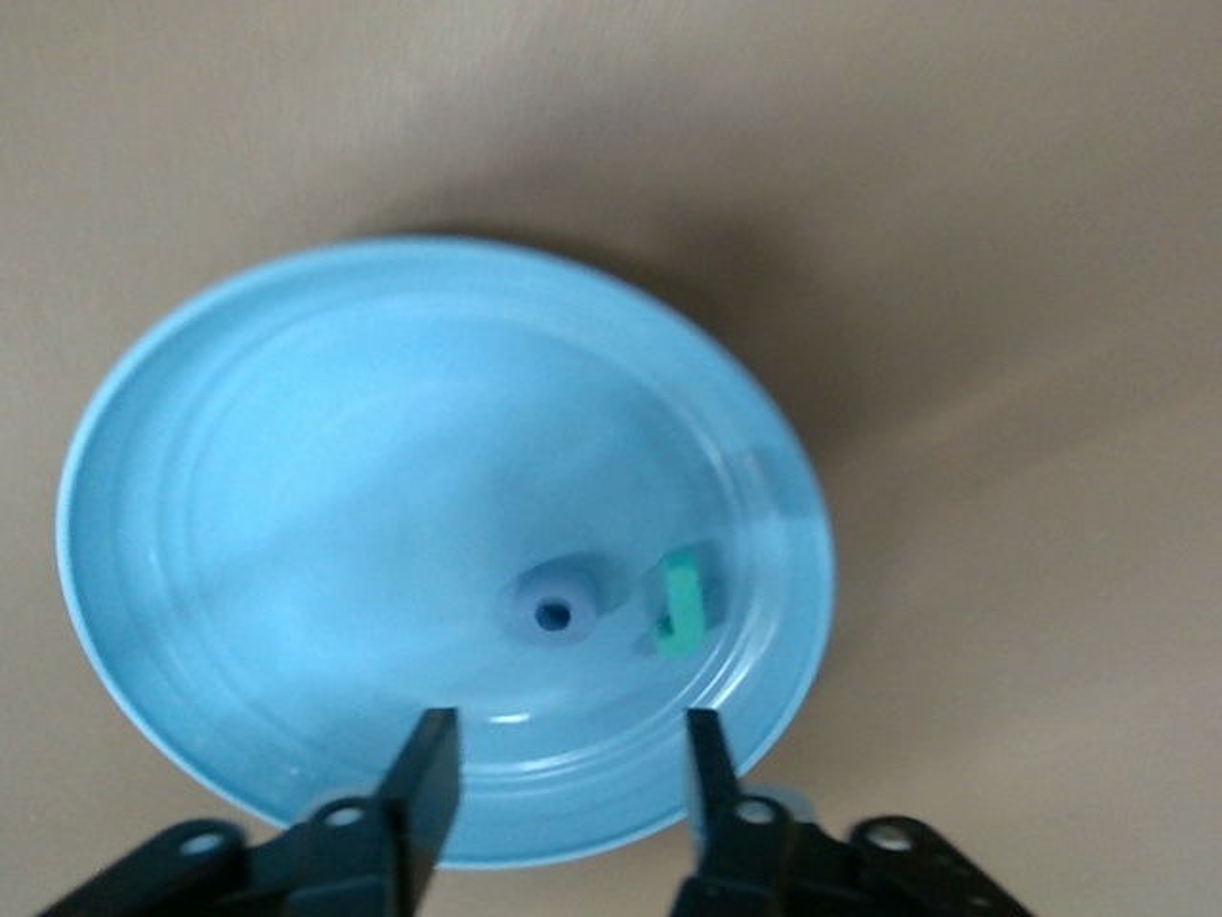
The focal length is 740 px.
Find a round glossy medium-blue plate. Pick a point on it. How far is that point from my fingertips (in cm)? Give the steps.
Where the fingertips would meet: at (570, 746), depth ~ 16.4 cm
Round glossy medium-blue plate: at (396, 478), depth ~ 19.6 cm
Ahead = object depth - fingertip depth = 19.6 - 16.4 = 3.2 cm
Right of the fingertips ~ -4.8 cm
Down from the fingertips ~ -5.9 cm
Straight-line distance = sqrt(ahead**2 + right**2 + down**2) = sqrt(3.2**2 + (-4.8)**2 + (-5.9)**2) = 8.3 cm
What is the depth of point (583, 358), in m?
0.18
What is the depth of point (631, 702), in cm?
23.1
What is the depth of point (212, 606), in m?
0.21
